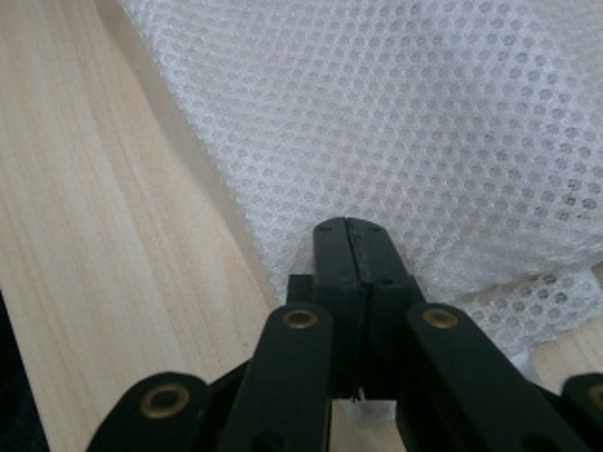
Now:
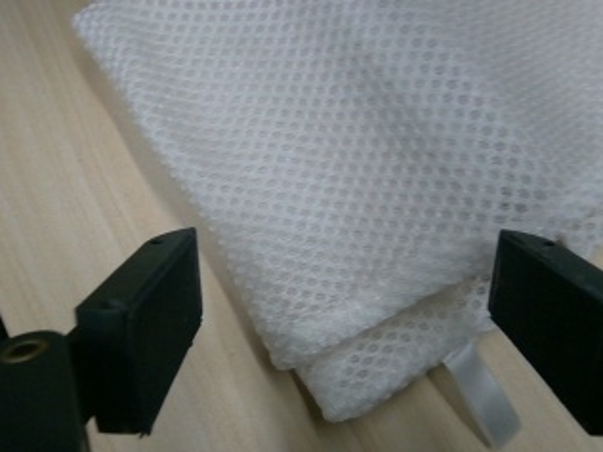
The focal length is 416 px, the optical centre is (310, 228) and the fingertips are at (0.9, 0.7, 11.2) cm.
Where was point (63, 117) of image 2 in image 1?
[82, 69]
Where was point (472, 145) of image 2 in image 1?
[538, 129]
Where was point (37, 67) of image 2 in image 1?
[58, 14]
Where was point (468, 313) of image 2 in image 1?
[526, 319]
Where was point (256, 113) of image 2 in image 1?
[296, 76]
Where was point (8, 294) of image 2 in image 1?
[7, 258]
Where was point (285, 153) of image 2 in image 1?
[325, 123]
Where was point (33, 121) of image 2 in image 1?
[49, 72]
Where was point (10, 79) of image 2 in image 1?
[29, 25]
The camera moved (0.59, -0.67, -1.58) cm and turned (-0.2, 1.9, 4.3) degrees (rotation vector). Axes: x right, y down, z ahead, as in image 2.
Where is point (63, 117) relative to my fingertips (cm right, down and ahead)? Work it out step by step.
Same point in image 1: (82, 69)
Lens distortion: small
With the camera's turn undone = (82, 69) rotated by (0.2, -1.9, -4.3) degrees = (52, 83)
Shift in y = 83 − 117 = -34 px
Pixels from centre = 83 − 228 = -145 px
Depth = (focal length × move down − pixels from centre × move ahead) / shift = (416 × (-0.67) − (-145) × (-1.58)) / (-34) = (-278.72 − 229.1) / (-34) = -507.82 / (-34) = 14.9 cm
Right of the camera = (x − centre x) × depth / focal length = (63 − 310) × 14.9 / 416 = -8.8 cm
Down from the camera = (y − centre y) × depth / focal length = (117 − 228) × 14.9 / 416 = -4.0 cm
Offset = (right, down, depth) − fingertips = (-8.8, -4.0, 14.9) − (0.9, 0.7, 11.2) = (-9.7, -4.7, 3.7) cm
Would the fingertips close on that exact spot? no
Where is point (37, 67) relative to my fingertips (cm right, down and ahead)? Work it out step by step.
Same point in image 1: (58, 14)
Lens distortion: small
With the camera's turn undone = (58, 14) rotated by (0.2, -1.9, -4.3) degrees = (22, 28)
Shift in y = 28 − 67 = -39 px
Pixels from centre = 28 − 228 = -200 px
Depth = (focal length × move down − pixels from centre × move ahead) / shift = (416 × (-0.67) − (-200) × (-1.58)) / (-39) = (-278.72 − 316) / (-39) = -594.72 / (-39) = 15.2 cm
Right of the camera ≈ -10.1 cm
Down from the camera ≈ -6.0 cm
Offset = (right, down, depth) − fingertips = (-10.1, -6.0, 15.2) − (0.9, 0.7, 11.2) = (-11.0, -6.7, 4.0) cm
Would the fingertips close on that exact spot? no
